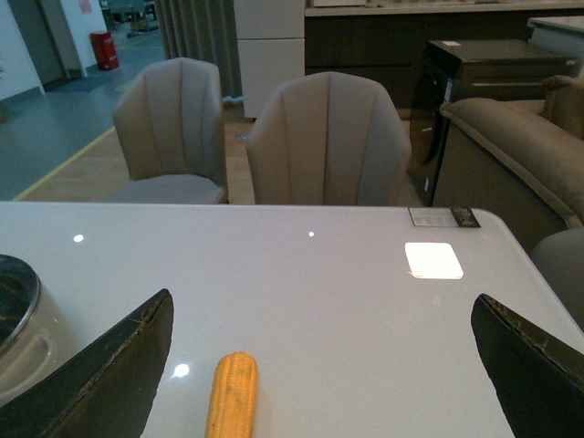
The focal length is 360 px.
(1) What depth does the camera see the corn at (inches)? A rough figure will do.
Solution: I'd estimate 15 inches.
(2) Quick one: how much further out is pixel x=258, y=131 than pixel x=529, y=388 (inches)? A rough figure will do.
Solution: Around 36 inches, I think.
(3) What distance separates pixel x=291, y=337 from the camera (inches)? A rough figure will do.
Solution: Maybe 21 inches.
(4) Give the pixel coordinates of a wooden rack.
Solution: I don't see any wooden rack in this image.
